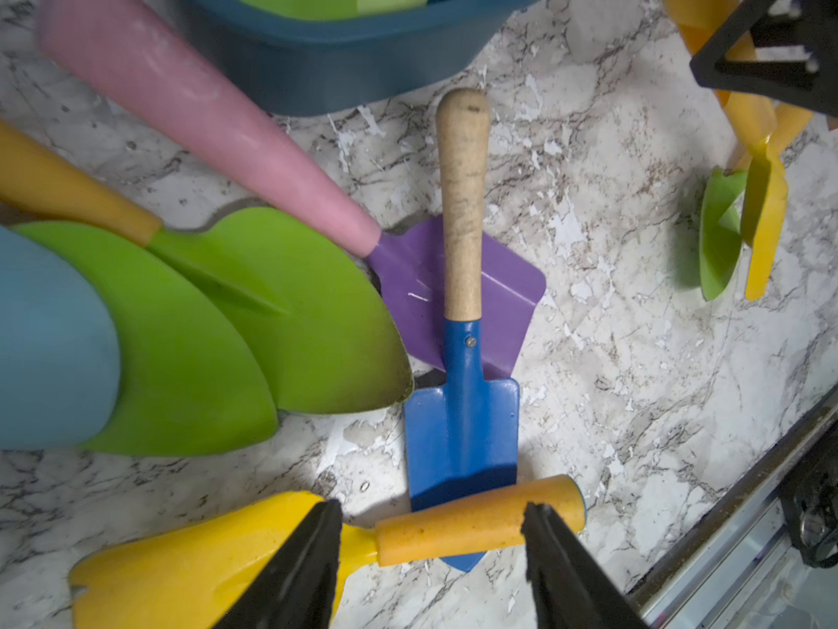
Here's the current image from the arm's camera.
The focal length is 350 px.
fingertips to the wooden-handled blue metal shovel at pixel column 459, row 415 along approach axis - 0.071 metres
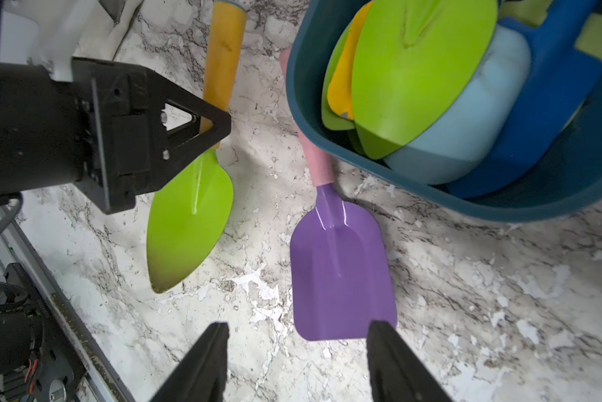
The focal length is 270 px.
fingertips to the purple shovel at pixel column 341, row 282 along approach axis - 0.085 metres
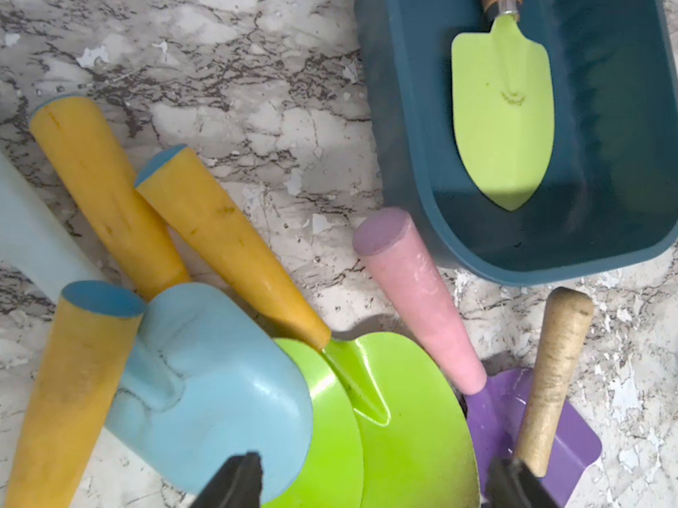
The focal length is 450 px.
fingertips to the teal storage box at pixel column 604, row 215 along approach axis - 0.173 metres
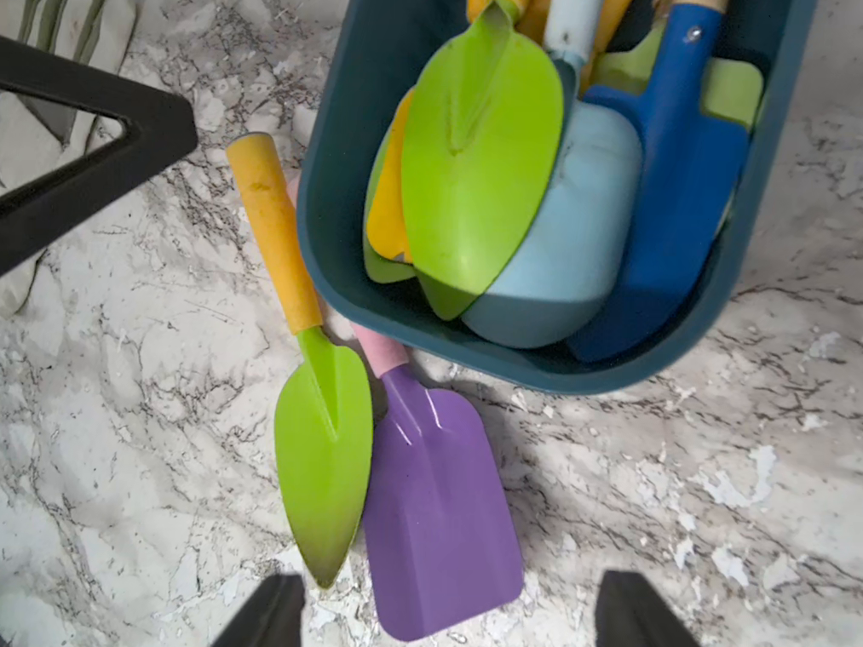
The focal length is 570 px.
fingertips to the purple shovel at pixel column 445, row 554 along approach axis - 0.105 metres
